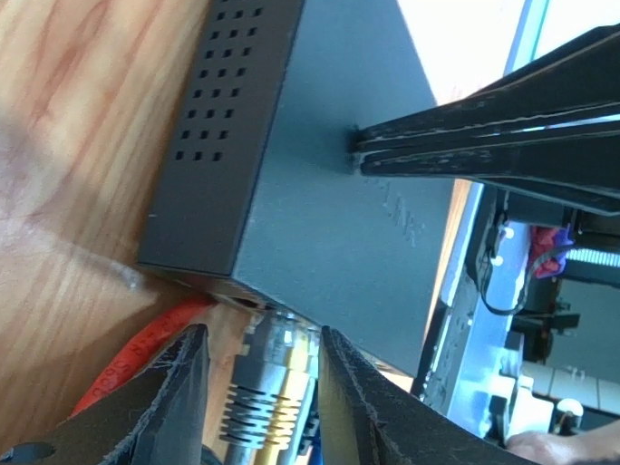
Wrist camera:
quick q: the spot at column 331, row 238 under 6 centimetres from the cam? No
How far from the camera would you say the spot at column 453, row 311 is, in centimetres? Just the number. 50.5
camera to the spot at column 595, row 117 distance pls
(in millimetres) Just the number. 128
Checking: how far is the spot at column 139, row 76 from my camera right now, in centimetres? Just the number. 12.4
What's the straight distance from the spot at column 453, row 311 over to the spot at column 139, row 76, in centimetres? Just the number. 42.4
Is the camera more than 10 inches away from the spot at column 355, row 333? No
